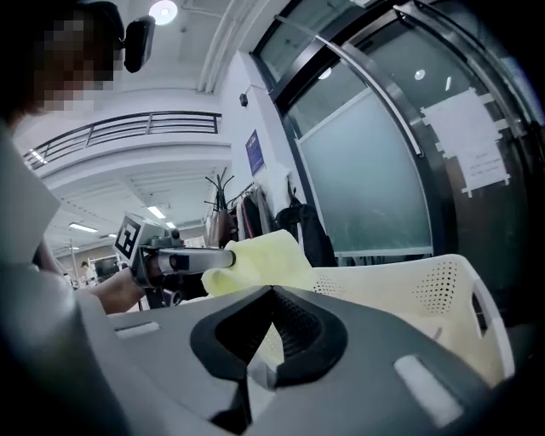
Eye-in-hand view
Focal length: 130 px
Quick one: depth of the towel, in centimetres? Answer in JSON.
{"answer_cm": 18.0}
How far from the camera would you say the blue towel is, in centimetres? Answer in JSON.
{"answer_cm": null}
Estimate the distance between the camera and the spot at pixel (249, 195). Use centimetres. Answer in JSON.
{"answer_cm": 106.5}
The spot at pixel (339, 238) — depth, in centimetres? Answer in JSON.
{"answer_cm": 110.0}
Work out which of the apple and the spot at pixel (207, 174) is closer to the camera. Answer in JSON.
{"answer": null}
